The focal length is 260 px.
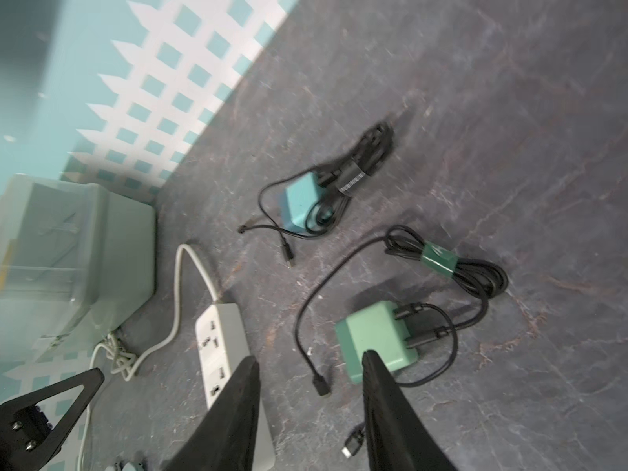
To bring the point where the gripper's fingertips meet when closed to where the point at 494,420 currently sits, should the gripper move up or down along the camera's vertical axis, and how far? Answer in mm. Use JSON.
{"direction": "down", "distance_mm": 53}

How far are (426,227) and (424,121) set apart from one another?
8.3cm

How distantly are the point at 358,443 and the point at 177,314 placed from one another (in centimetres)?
33.1

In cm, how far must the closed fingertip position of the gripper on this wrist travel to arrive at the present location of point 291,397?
18.6

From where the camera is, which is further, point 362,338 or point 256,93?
point 256,93

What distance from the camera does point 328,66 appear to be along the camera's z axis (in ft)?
0.982

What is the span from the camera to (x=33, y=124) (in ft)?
1.431

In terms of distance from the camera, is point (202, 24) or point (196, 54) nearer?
point (202, 24)

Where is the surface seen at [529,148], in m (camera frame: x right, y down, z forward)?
(0.137, -0.051, 0.169)

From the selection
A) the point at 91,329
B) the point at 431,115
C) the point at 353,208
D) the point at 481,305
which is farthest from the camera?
the point at 91,329

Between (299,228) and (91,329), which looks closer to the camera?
(299,228)

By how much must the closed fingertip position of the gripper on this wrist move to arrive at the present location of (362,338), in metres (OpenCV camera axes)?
(0.036, 0.020, 0.093)

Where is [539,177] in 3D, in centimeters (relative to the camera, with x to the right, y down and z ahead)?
(13.8, -3.3, 16.3)

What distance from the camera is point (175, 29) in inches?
15.29

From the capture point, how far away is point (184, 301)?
16.56 inches

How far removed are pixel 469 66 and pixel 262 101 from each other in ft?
0.880

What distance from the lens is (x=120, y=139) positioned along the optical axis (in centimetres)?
50.4

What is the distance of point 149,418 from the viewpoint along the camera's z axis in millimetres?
430

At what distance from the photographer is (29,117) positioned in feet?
1.400

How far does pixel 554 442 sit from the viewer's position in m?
0.144

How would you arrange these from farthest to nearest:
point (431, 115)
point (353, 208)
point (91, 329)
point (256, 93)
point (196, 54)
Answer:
1. point (91, 329)
2. point (196, 54)
3. point (256, 93)
4. point (353, 208)
5. point (431, 115)

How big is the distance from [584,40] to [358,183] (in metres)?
0.158

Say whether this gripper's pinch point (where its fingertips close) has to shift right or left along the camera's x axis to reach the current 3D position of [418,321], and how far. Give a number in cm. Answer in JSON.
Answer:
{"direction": "right", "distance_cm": 7.7}

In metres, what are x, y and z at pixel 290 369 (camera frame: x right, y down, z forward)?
(-0.023, 0.122, 0.262)

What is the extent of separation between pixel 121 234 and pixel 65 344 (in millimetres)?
291

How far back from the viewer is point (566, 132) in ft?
0.521

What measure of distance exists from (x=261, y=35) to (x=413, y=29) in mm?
293
